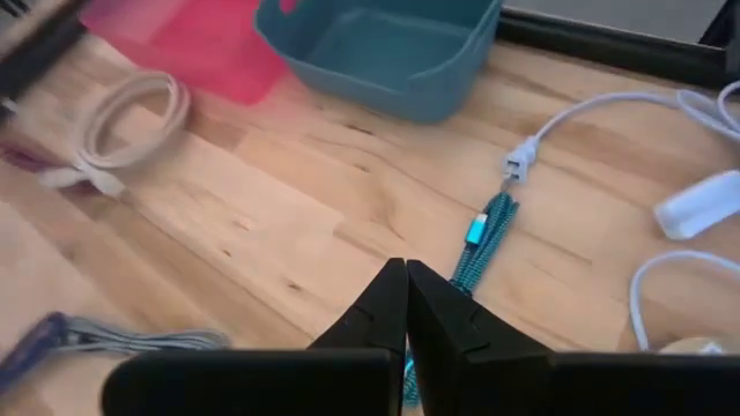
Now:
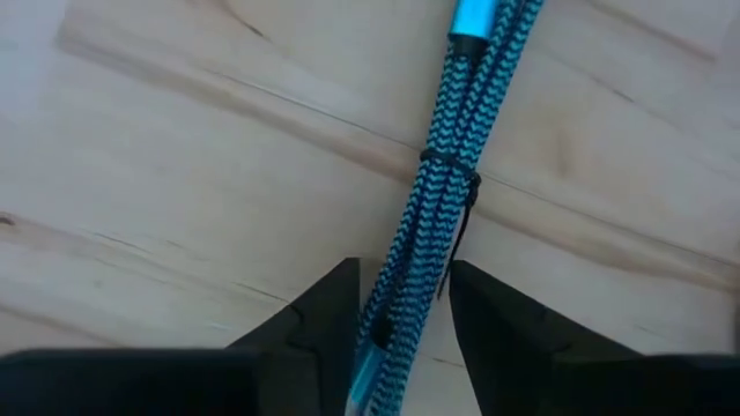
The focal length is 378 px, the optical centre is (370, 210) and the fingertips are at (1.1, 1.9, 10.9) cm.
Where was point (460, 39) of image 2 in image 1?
[468, 243]
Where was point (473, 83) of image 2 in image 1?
[471, 258]
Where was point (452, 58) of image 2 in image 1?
[464, 248]
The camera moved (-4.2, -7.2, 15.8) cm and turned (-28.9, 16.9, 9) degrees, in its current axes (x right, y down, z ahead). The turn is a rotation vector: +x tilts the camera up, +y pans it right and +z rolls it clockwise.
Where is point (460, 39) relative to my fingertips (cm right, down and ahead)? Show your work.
Match in image 1: (468, 243)
Lens distortion: small
With the camera's turn undone = (468, 243) rotated by (28.9, -16.9, -9) degrees = (344, 36)
Shift in x = 344 - 460 = -116 px
Pixels from centre = 344 - 370 = -26 px
Depth = (focal length * move right - pixels from centre * move ahead) / shift = (378 * (-4.2) - (-26) * 15.8) / (-116) = (-1587.6 - (-410.8)) / (-116) = -1176.8 / (-116) = 10.1 cm
Right of the camera = (x - centre x) * depth / focal length = (460 - 370) * 10.1 / 378 = 2.4 cm
Down from the camera = (y - centre y) * depth / focal length = (39 - 210) * 10.1 / 378 = -4.6 cm
Offset = (right, down, depth) - fingertips = (2.4, -4.6, 10.1) - (1.1, 1.9, 10.9) = (1.3, -6.5, -0.8) cm
Would the fingertips close on that exact spot? no
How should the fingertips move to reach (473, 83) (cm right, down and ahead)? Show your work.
Match in image 1: (471, 258)
Lens distortion: small
With the camera's turn undone = (471, 258) rotated by (28.9, -16.9, -9) degrees = (349, 52)
Shift in x = 349 - 473 = -124 px
Pixels from centre = 349 - 370 = -21 px
Depth = (focal length * move right - pixels from centre * move ahead) / shift = (378 * (-4.2) - (-21) * 15.8) / (-124) = (-1587.6 - (-331.8)) / (-124) = -1255.8 / (-124) = 10.1 cm
Right of the camera = (x - centre x) * depth / focal length = (473 - 370) * 10.1 / 378 = 2.8 cm
Down from the camera = (y - centre y) * depth / focal length = (83 - 210) * 10.1 / 378 = -3.4 cm
Offset = (right, down, depth) - fingertips = (2.8, -3.4, 10.1) - (1.1, 1.9, 10.9) = (1.7, -5.3, -0.8) cm
Would the fingertips close on that exact spot? no
